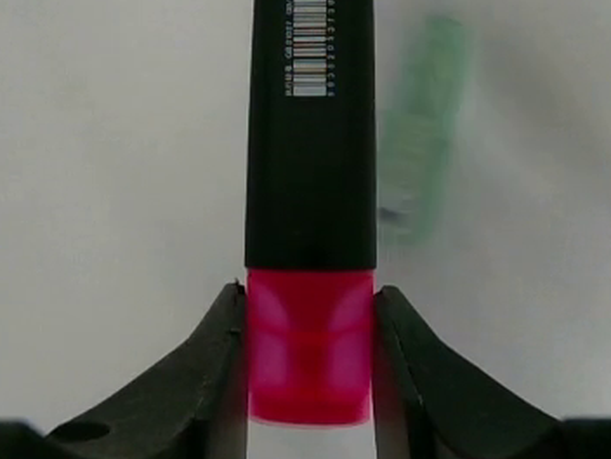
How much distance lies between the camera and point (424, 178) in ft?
0.817

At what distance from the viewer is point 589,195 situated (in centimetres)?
22.9

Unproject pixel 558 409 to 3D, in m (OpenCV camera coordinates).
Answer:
(0.089, 0.063, 0.239)

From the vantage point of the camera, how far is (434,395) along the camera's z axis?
87 mm

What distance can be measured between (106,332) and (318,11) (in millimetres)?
216

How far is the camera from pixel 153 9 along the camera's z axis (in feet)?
0.943

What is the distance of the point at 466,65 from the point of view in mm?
241

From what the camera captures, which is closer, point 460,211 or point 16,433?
point 16,433

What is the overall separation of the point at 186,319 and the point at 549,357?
0.147 meters

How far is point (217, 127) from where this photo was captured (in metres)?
0.281

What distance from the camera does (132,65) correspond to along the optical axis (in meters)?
0.294

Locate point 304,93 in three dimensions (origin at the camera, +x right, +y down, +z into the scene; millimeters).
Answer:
(0, -27, 137)

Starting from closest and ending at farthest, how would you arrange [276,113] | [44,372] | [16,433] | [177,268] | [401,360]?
[16,433]
[401,360]
[276,113]
[177,268]
[44,372]

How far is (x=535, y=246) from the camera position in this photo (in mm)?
238

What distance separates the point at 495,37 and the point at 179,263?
0.156 m

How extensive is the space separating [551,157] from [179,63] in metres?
0.154

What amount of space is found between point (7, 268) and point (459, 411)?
0.296m

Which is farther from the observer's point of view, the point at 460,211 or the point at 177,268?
the point at 177,268

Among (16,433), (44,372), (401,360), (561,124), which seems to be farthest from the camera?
(44,372)

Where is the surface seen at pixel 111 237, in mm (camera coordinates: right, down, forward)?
(-85, 3, 305)

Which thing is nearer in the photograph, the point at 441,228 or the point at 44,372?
the point at 441,228

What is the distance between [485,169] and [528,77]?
35 millimetres

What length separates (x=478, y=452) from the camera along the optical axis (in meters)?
0.062
